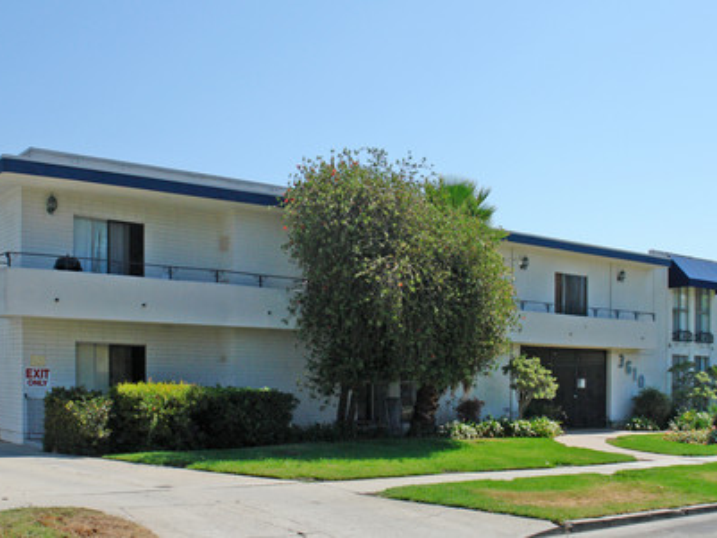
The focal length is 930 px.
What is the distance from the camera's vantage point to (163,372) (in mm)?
21114

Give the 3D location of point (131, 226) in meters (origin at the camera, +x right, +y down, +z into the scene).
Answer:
(-5.15, -0.97, 21.04)

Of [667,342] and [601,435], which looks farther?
[667,342]

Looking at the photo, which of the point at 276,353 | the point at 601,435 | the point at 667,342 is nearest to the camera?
the point at 276,353

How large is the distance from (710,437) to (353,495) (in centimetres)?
1447

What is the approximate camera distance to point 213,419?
18770 millimetres

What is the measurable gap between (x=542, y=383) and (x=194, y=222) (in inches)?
403

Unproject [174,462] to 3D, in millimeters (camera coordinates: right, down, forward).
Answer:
(-3164, 3316, 15952)

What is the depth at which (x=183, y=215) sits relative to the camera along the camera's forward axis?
2167 cm

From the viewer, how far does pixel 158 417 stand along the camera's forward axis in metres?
17.8

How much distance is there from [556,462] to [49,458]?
381 inches

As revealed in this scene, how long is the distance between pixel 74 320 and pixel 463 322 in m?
8.35

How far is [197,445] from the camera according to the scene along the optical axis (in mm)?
18545

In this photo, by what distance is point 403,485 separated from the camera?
47.3 feet

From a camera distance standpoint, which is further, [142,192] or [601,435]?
[601,435]

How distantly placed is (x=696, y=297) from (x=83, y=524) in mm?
29175

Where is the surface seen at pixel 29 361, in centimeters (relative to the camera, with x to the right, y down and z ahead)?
(-680, 192, 1913)

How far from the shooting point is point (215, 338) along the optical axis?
71.7ft

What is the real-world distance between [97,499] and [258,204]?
35.9ft

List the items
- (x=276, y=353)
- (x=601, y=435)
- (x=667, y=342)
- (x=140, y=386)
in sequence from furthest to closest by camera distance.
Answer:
1. (x=667, y=342)
2. (x=601, y=435)
3. (x=276, y=353)
4. (x=140, y=386)

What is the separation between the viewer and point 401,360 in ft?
63.4

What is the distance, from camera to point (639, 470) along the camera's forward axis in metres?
17.0

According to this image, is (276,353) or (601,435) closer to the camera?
(276,353)
